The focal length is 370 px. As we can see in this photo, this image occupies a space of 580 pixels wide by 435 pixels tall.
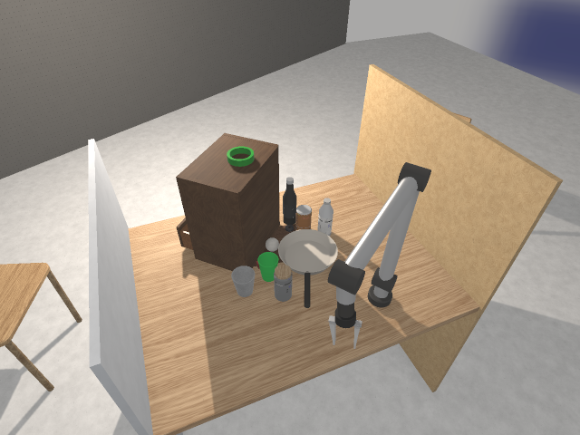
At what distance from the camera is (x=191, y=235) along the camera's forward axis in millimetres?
1421

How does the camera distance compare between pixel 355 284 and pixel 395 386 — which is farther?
pixel 395 386

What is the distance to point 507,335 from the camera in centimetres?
202.9

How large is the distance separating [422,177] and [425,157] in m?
0.466

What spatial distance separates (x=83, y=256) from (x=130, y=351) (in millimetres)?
1705

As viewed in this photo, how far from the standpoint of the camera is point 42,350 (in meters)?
1.948

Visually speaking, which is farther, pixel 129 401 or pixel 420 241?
pixel 420 241

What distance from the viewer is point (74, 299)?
7.184ft

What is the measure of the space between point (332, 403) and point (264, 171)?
1.163 metres

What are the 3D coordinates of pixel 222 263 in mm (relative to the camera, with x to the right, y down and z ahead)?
(-265, 180, 1459)

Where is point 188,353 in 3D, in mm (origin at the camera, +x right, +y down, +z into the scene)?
(-331, 443, 1204)

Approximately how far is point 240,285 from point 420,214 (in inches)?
31.22

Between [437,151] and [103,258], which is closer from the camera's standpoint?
[103,258]

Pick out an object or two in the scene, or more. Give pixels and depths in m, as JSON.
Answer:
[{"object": "bottle", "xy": [325, 217], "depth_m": 1.537}, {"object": "cup", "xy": [267, 261], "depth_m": 1.435}, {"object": "jar", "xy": [283, 283], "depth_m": 1.283}]

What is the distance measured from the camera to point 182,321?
1.295 meters

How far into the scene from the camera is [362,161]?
187.0 centimetres

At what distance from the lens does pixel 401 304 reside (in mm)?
1352

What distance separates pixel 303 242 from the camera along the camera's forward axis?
5.194 ft
